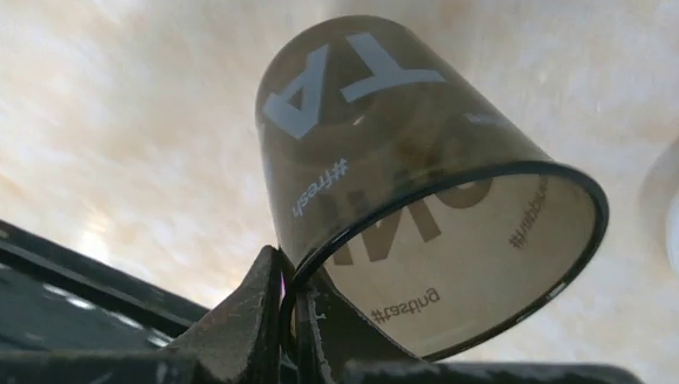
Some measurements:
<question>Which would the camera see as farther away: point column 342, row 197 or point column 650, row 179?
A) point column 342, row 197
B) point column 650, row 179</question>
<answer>B</answer>
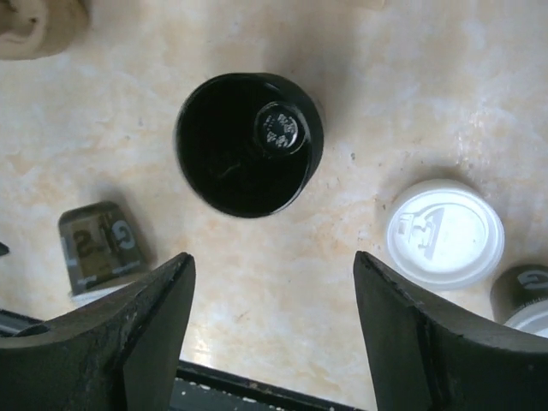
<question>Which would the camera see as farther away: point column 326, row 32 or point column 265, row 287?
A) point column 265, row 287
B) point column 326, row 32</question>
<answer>A</answer>
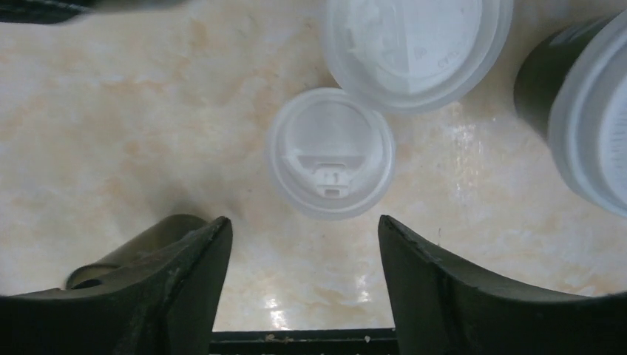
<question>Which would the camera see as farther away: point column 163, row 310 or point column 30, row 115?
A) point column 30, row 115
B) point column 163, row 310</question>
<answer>A</answer>
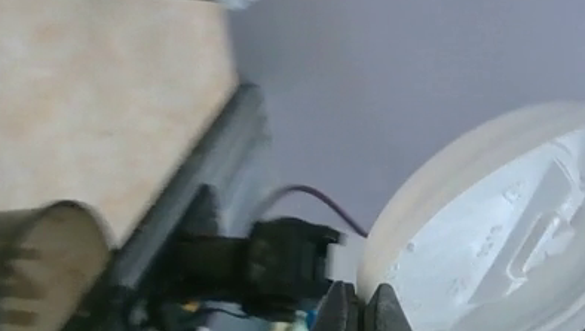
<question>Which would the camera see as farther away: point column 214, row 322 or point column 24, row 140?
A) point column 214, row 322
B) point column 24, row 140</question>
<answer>A</answer>
